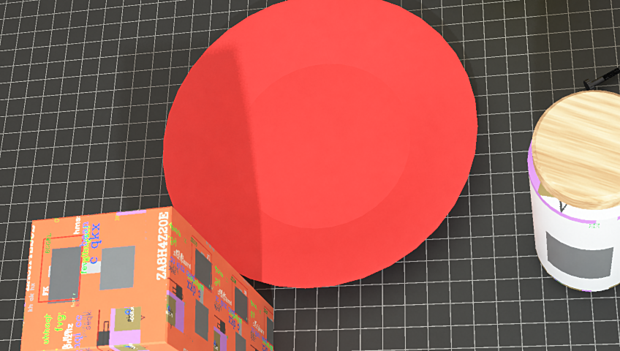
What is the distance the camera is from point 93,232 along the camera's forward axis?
493 millimetres

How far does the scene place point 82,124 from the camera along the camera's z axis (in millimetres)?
743

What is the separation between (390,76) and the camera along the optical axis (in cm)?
69.5

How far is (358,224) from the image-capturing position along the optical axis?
66.1 centimetres

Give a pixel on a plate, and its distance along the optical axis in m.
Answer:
(320, 140), 0.691 m

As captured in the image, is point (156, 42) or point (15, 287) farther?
point (156, 42)

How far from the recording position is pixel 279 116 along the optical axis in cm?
70.5

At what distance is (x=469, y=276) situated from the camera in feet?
2.092

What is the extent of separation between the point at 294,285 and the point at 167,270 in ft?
0.563

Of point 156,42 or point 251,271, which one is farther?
point 156,42

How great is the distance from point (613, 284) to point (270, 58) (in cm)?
27.3

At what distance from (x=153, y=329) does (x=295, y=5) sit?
31.5 cm

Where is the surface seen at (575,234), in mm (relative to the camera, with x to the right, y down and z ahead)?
(134, 30, 523)

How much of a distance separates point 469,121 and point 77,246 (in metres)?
0.273

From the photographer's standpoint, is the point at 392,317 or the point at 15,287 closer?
the point at 392,317

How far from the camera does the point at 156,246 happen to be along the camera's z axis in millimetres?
483

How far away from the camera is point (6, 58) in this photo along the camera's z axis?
0.780 metres

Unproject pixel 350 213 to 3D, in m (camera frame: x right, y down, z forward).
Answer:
(0.026, 0.024, 0.667)
